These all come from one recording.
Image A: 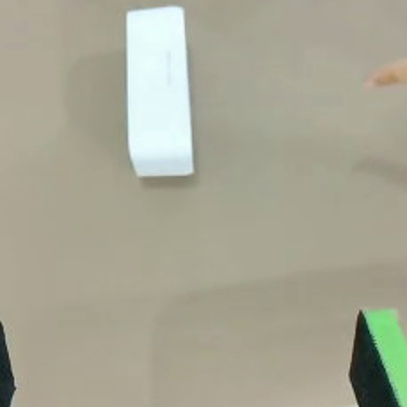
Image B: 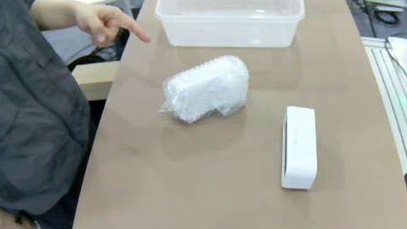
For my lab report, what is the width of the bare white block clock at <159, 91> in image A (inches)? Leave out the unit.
1.9
